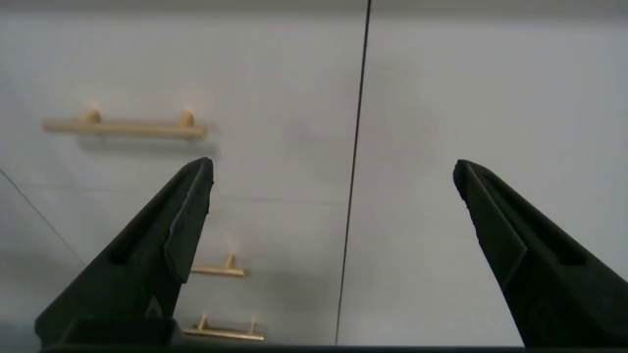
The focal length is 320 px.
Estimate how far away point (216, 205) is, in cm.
32.9
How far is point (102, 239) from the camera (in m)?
0.390
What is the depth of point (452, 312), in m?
0.479
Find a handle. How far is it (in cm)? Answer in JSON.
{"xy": [88, 126], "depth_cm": 25.3}
